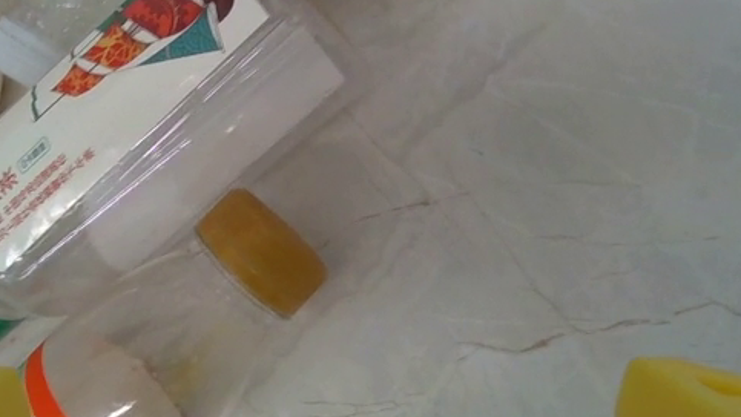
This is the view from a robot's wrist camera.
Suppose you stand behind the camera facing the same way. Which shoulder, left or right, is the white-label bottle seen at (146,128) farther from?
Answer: right
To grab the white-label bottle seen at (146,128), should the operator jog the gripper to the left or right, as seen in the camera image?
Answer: left
